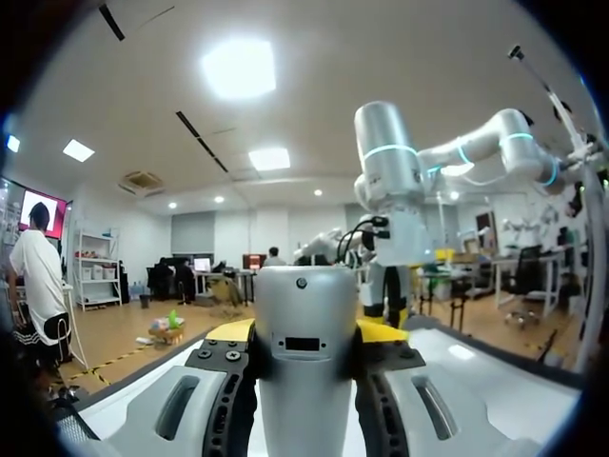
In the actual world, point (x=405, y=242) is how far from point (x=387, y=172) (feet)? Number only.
0.3
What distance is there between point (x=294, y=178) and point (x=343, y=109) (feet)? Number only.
6.6
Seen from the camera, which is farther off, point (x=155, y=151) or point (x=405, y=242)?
point (x=155, y=151)
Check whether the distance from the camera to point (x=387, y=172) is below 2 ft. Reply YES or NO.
YES
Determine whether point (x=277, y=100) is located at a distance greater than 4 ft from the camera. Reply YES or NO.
YES
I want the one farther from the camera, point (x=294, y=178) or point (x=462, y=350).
point (x=294, y=178)
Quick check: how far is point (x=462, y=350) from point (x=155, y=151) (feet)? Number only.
11.7
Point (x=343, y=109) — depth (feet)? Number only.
6.5
